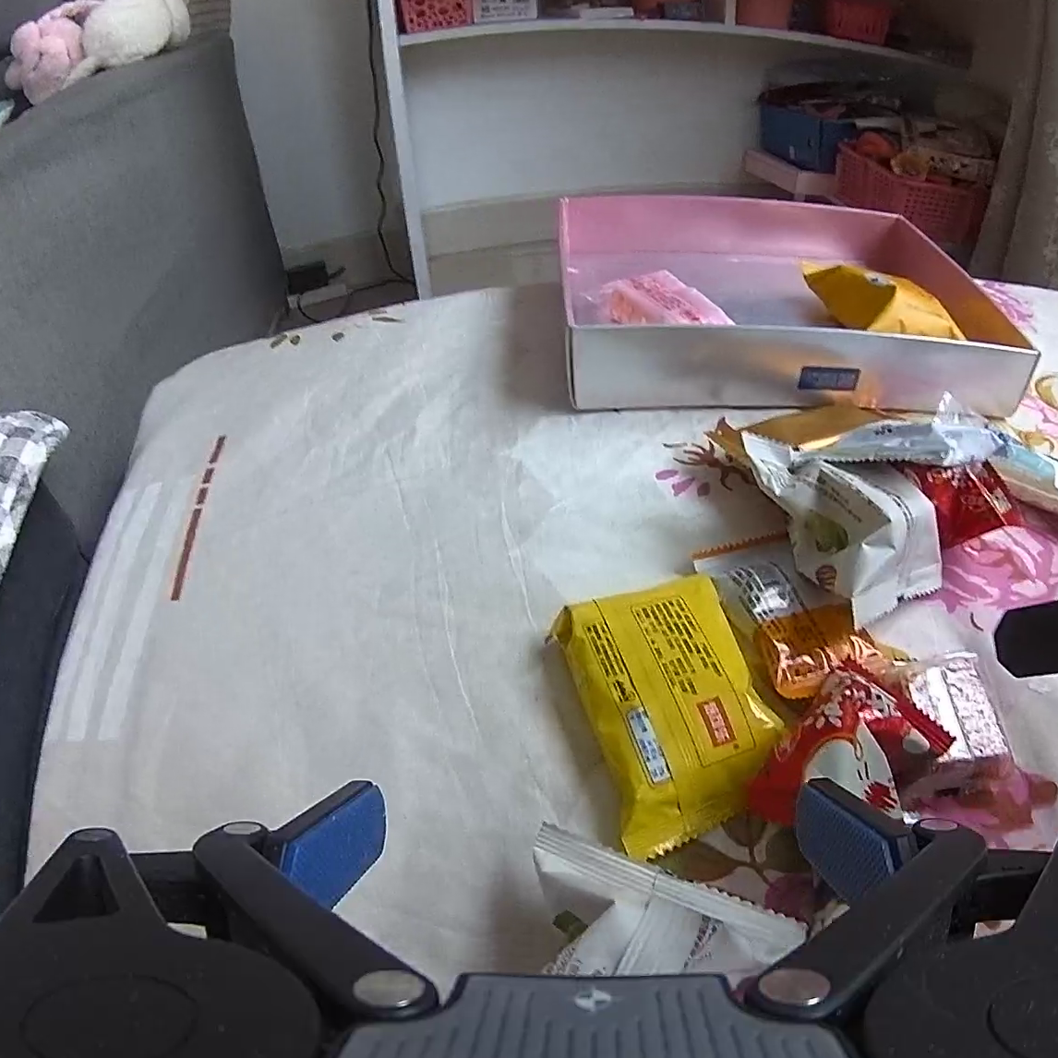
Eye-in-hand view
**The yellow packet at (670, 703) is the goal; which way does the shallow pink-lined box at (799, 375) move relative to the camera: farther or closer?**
closer

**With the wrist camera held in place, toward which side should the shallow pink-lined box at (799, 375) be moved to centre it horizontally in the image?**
left

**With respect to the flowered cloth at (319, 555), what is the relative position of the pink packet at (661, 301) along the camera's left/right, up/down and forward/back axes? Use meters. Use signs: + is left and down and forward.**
(-0.150, -0.141, 0.060)

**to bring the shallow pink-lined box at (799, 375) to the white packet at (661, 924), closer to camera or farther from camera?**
closer

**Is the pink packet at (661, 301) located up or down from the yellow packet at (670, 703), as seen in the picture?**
up

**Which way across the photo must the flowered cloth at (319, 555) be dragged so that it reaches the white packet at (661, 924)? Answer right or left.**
right

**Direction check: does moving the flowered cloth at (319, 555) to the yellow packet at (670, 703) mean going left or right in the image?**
right

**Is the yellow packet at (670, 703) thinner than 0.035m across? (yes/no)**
no

